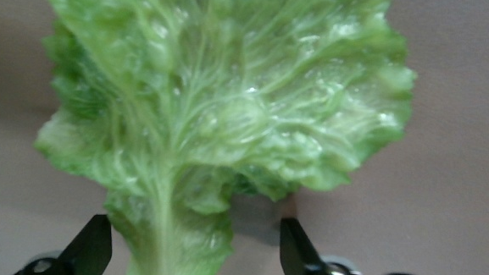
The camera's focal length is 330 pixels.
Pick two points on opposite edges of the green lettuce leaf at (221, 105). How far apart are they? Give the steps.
Actual size ~ 12.2 cm
Opposite edges: (60, 107), (409, 104)
Apparent size = sqrt((409 - 60)**2 + (107 - 104)**2) = 349 px
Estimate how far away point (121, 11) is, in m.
0.085
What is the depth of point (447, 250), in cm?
13.6
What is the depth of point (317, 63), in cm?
9.5
